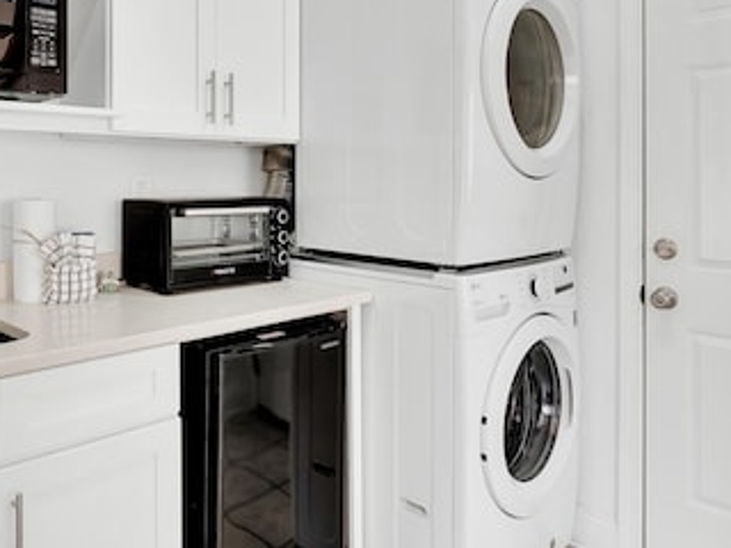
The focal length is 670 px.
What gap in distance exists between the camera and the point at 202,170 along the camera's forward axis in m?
2.35

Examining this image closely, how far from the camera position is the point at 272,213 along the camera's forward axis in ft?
7.42

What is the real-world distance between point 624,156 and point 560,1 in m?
0.56

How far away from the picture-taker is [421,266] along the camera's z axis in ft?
6.75

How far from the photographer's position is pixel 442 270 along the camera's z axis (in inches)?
77.9

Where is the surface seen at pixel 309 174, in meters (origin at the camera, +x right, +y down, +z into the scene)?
(-0.20, -0.35, 2.31)

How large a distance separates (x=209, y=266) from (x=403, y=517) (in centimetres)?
96

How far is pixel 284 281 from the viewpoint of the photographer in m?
2.30

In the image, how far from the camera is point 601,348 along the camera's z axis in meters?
2.48

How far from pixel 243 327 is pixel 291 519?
59cm

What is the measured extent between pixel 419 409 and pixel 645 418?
0.85m

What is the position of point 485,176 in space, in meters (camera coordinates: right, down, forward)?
(0.33, -0.28, 1.93)

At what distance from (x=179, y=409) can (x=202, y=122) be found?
0.85 m

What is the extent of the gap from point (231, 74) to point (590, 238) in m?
1.36

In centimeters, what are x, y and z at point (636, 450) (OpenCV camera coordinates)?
(88, 57, 245)

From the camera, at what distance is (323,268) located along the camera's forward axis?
2.27 metres

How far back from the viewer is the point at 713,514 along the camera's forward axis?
2333mm

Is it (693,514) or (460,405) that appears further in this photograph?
(693,514)

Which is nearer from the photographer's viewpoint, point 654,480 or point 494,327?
point 494,327

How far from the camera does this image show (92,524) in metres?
1.47

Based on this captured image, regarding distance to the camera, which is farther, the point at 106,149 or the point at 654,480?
the point at 654,480
